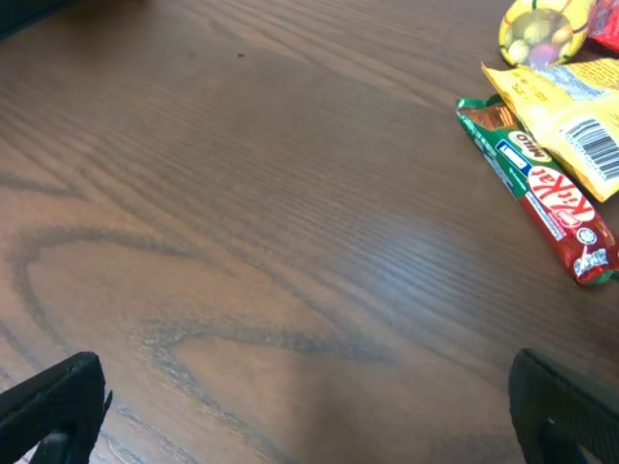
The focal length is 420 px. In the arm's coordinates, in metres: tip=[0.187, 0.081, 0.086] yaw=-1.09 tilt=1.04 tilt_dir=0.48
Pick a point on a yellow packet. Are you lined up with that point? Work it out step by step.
Yellow packet: at (601, 111)
Going straight down, the gripper lands at: (299, 447)
Error right in the image ≈ 0.166 m
Error up in the image ≈ 0.162 m
Image right, in the arm's axes = (cos(yaw), sin(yaw)) = (cos(-1.09), sin(-1.09)) = (0.462, -0.887)
Image up, in the arm's axes = (-sin(yaw), cos(yaw)) = (0.887, 0.462)
Move = error right × image right + error up × image up = 0.166 × (0.462, -0.887) + 0.162 × (0.887, 0.462) = (0.220, -0.072) m
New position = tip + move = (0.187, 0.081) + (0.220, -0.072) = (0.407, 0.009) m
Distance to move = √(0.220² + (-0.072)²) = 0.231 m
Lined up (within 0.02 m)? 0.231 ≥ 0.02, so no
